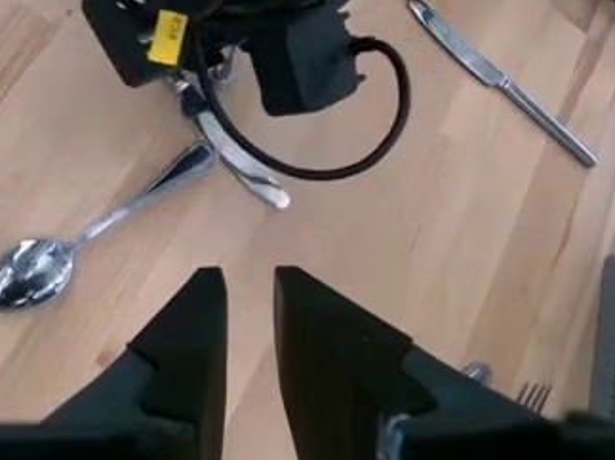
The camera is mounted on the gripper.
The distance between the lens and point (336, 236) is 0.460 m.
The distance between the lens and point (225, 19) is 0.317 m.
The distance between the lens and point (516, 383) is 0.512 m.
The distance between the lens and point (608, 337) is 0.549 m.
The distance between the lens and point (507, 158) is 0.550 m.
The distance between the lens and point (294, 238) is 0.443 m.
